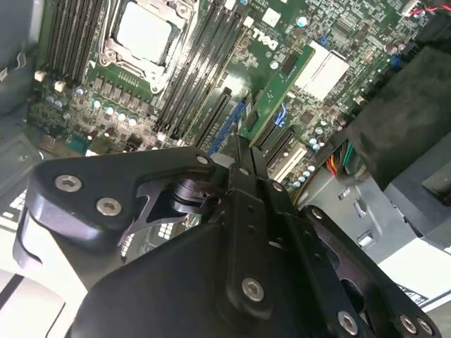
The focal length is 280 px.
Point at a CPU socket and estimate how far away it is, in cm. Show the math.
Position in the image: (146, 33)
Edge pixels: (102, 30), (181, 50)
Apparent span = sqrt((181 - 102)^2 + (50 - 30)^2) = 81 px
Real span: about 7.6 cm
Distance = focal length * real span / apparent span = 280 * 7.6 / 81 = 26.3 cm
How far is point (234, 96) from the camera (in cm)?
29.1
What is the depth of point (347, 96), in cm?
28.3
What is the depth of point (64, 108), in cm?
31.2
